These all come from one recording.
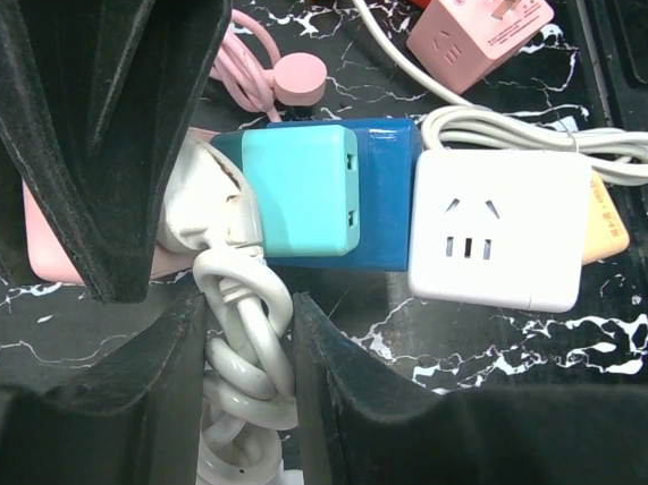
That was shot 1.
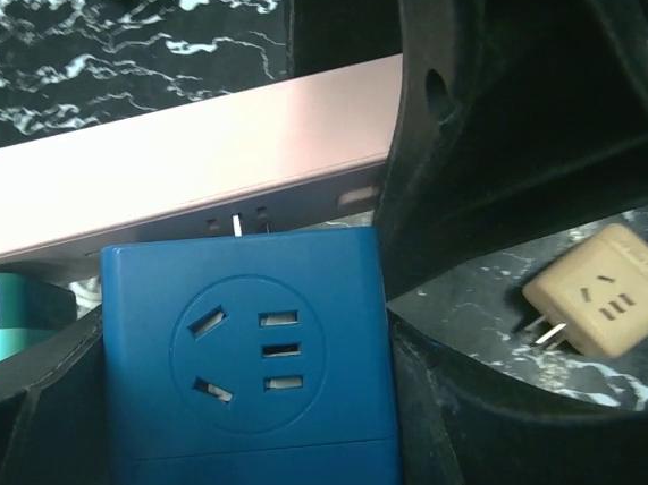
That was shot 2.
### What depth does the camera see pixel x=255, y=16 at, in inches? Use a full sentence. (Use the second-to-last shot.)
Measured from the camera, pixel x=255, y=16 is 14.8 inches away.

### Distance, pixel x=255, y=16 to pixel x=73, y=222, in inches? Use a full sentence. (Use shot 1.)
Going straight from pixel x=255, y=16 to pixel x=73, y=222 covers 13.0 inches.

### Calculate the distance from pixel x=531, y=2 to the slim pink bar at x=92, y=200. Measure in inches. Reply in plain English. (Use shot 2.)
Straight-line distance, pixel x=531, y=2 to the slim pink bar at x=92, y=200: 3.4 inches.

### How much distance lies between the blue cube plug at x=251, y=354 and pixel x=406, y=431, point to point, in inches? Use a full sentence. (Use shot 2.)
From the blue cube plug at x=251, y=354 to pixel x=406, y=431 it is 1.3 inches.

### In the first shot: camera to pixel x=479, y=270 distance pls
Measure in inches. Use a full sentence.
The picture puts pixel x=479, y=270 at a depth of 7.3 inches.

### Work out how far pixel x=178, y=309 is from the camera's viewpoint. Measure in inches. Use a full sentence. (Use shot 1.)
The z-distance from the camera to pixel x=178, y=309 is 4.8 inches.

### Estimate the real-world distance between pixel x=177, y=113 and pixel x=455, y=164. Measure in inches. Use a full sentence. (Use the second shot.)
From pixel x=177, y=113 to pixel x=455, y=164 it is 2.4 inches.

